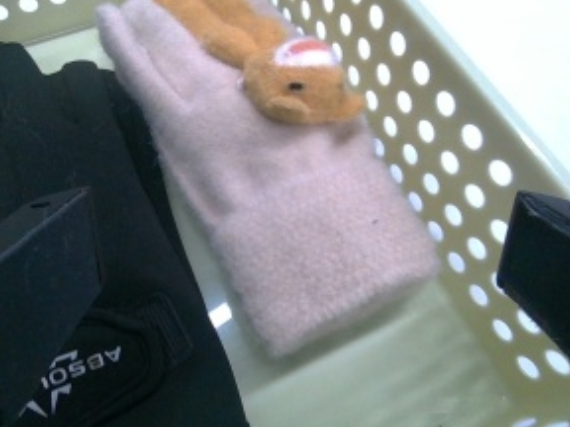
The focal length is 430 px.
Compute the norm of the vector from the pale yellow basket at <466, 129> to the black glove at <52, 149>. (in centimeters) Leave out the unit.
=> 15.3
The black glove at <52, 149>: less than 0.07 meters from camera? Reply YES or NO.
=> NO
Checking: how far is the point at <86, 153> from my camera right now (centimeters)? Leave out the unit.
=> 16.7
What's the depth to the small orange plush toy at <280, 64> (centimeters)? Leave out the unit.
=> 16.3
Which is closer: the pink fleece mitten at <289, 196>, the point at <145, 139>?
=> pink fleece mitten at <289, 196>
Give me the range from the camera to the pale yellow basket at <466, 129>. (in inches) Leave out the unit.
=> 5.8
